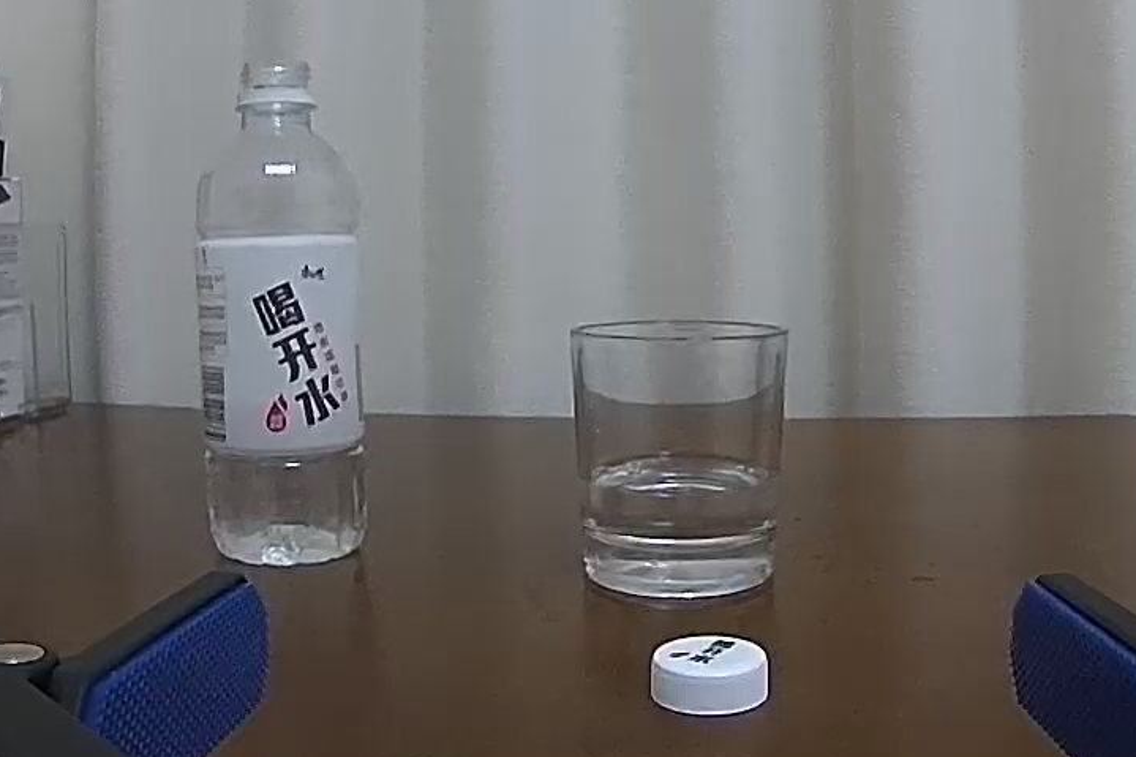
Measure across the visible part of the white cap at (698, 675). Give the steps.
Real span ≈ 2.8 cm
Edge pixels: (651, 675), (767, 675)
Span in pixels = 767 - 651 = 116 px
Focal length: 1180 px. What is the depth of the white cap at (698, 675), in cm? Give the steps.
Distance = focal length * real span / span in pixels = 1180 * 2.8 / 116 = 28.5 cm
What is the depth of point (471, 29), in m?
0.765
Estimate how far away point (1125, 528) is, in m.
0.429
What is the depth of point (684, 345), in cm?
37.0
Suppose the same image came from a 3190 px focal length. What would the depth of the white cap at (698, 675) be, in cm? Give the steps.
Distance = focal length * real span / span in pixels = 3190 * 2.8 / 116 = 77.0 cm
